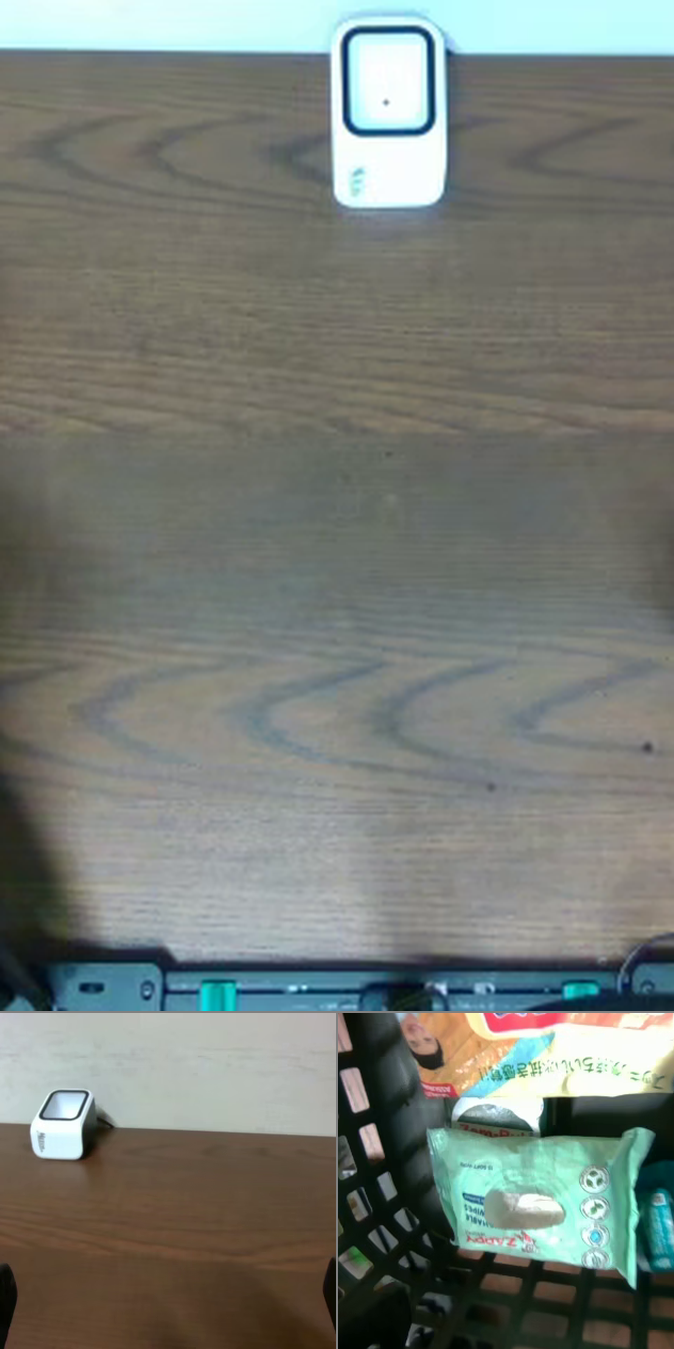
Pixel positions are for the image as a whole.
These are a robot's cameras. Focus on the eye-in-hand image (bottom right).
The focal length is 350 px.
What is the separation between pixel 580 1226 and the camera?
0.17 m

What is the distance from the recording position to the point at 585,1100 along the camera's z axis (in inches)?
7.77

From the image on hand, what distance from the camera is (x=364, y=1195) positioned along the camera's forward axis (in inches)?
9.53

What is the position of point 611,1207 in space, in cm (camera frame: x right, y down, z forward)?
(5.1, 1.3, 16.3)

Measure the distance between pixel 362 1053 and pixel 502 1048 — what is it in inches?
4.13

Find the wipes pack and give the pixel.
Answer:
(540, 1206)

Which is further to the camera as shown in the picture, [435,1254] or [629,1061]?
[435,1254]

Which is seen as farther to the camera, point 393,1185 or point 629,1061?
point 393,1185

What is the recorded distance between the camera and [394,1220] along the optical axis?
0.26 m

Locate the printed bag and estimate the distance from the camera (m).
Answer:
(592, 1032), 0.145 m

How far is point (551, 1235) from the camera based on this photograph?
0.18 metres

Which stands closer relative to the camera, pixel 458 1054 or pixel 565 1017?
pixel 565 1017

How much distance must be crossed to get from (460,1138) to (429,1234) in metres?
0.10

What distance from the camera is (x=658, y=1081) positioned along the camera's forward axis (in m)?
0.14

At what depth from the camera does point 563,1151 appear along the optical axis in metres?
0.17

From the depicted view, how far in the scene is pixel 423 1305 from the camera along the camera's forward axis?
0.23m

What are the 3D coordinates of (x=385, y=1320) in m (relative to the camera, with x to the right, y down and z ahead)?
(-0.029, 0.034, 0.092)

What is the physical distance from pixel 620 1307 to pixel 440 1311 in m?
0.11

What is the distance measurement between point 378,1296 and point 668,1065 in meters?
0.13
